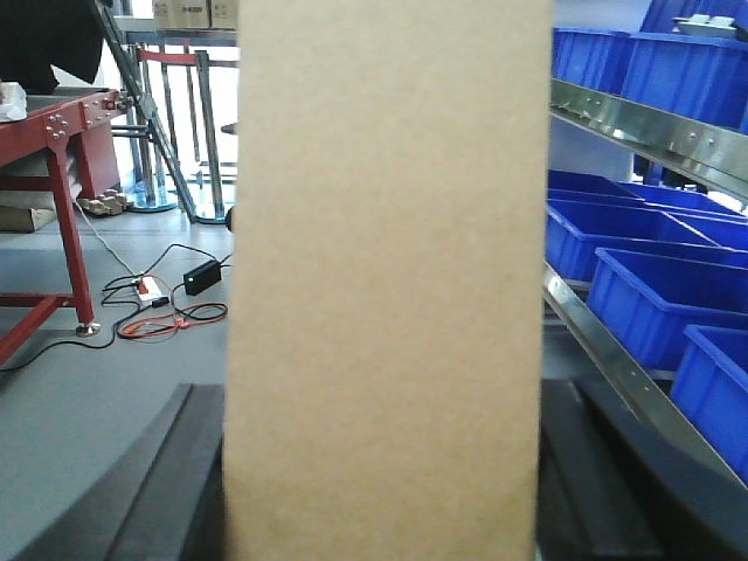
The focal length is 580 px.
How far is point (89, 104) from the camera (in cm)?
201.4
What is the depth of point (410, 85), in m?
0.08
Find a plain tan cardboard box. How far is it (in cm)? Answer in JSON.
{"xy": [386, 282], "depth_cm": 8.4}
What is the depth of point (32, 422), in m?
1.62
